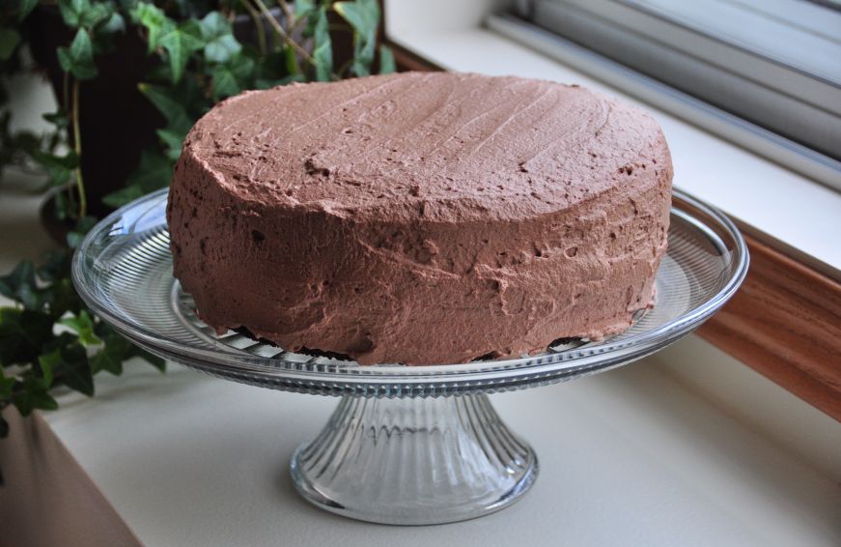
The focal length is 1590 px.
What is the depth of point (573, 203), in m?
0.683
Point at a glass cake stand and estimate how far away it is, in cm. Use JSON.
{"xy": [396, 407], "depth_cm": 80.5}
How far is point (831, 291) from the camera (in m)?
0.776
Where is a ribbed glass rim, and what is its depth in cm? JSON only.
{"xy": [396, 372], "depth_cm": 67.4}
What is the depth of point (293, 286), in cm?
68.4
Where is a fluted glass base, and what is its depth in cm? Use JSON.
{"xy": [414, 460], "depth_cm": 79.4}
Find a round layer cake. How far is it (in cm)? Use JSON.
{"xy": [422, 215], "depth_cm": 66.8}
